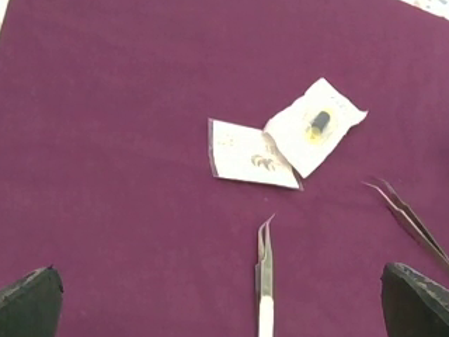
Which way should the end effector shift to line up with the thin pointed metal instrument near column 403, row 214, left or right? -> right
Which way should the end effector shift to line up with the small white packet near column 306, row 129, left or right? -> right
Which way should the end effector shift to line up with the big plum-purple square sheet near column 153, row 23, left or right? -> left
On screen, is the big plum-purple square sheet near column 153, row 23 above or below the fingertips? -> above
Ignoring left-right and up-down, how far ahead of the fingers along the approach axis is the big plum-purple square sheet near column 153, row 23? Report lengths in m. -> approx. 0.304 meters
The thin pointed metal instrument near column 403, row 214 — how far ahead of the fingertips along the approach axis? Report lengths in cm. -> approx. 18.7 centimeters
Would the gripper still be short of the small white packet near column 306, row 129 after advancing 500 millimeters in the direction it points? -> no
